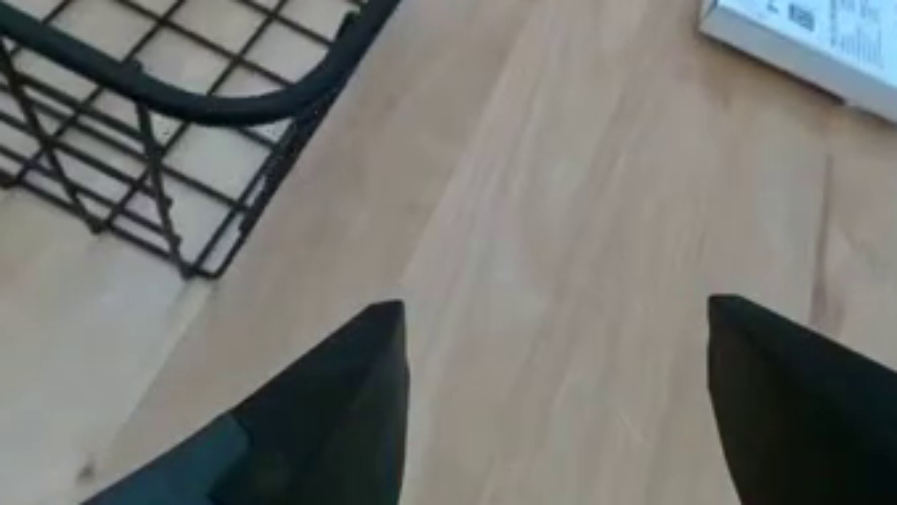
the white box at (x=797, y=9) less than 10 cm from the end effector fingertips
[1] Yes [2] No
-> [2]
